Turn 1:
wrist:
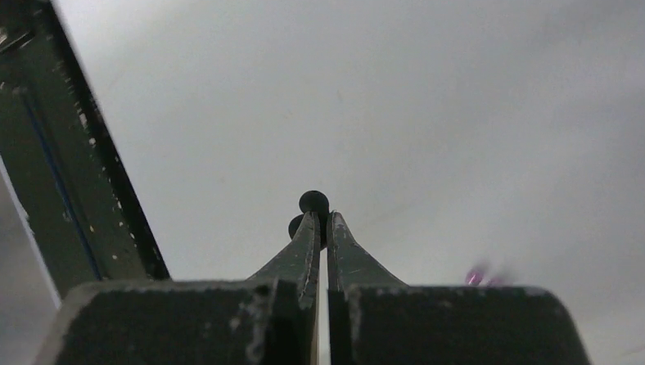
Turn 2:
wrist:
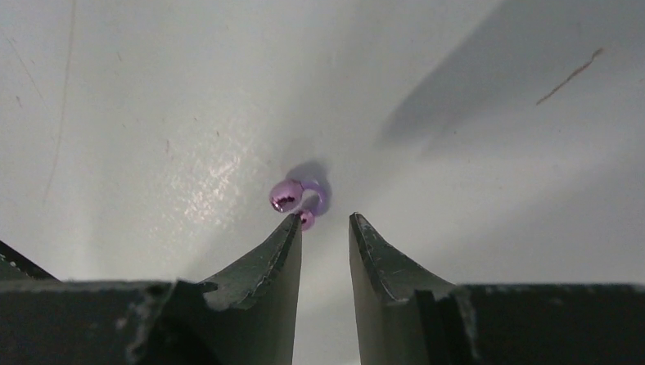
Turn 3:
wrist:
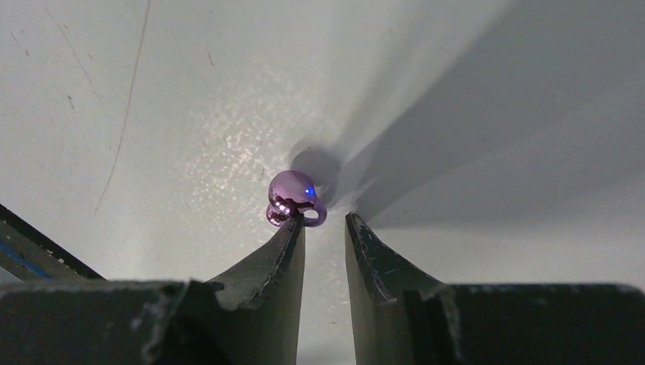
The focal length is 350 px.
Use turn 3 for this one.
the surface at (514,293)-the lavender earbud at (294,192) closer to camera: The surface at (514,293)
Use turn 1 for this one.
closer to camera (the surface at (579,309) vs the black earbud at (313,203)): The black earbud at (313,203)
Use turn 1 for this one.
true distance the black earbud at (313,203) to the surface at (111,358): 12.1 centimeters
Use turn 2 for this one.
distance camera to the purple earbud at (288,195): 18.2 centimeters
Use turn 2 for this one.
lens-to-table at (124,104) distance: 19.4 centimeters
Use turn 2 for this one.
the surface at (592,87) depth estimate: 12.3 centimeters
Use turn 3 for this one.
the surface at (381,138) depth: 12.1 centimeters
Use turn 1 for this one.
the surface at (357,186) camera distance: 33.1 centimeters
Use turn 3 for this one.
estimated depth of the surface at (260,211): 16.9 centimeters
